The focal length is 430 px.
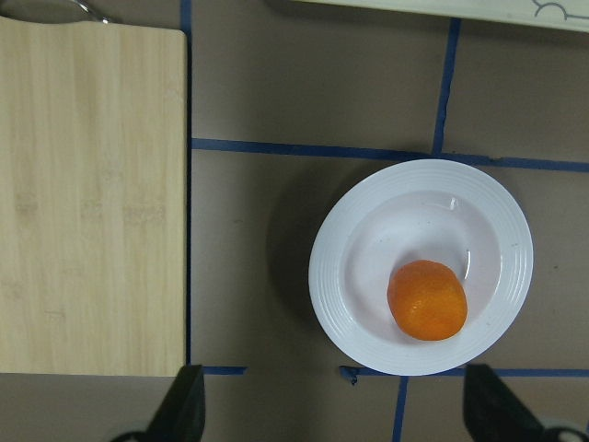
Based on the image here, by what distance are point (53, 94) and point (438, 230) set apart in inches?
15.52

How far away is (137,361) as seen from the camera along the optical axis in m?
0.45

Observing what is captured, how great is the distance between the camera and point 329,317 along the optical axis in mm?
436

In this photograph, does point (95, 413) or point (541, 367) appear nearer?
point (95, 413)

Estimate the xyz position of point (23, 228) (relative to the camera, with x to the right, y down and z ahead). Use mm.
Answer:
(-264, 8, 407)

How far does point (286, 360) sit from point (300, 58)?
0.32 m

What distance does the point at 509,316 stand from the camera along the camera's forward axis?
1.478ft

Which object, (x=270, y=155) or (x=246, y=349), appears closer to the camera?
(x=270, y=155)

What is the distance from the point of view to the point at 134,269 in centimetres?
42.4

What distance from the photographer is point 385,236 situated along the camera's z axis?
43.9 centimetres

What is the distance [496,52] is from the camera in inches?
16.52

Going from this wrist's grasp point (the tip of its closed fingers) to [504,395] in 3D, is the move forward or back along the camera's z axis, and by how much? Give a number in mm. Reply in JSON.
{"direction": "back", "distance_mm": 37}

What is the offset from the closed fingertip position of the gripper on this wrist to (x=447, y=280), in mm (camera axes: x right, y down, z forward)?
(129, -2, 241)

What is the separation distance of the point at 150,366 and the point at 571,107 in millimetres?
516

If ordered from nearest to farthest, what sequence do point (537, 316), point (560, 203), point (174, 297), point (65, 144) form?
point (65, 144)
point (174, 297)
point (560, 203)
point (537, 316)

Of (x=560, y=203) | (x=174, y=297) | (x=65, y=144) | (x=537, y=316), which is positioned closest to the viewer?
(x=65, y=144)

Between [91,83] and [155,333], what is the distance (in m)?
0.25

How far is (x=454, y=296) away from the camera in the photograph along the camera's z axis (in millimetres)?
391

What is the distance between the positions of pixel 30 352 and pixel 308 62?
40.4cm

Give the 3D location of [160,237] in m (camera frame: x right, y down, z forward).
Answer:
(-0.136, 0.017, 0.419)

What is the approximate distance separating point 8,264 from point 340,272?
32.4 cm

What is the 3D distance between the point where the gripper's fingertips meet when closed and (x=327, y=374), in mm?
347

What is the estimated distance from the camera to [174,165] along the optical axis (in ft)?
1.33

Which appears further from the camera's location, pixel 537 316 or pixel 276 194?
pixel 537 316

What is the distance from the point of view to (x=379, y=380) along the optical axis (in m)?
0.50

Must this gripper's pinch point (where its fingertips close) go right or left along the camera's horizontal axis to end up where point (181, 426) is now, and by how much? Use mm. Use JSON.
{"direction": "left", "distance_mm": 45}

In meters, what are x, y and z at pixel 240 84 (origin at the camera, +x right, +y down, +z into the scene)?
(-0.055, -0.130, 0.407)
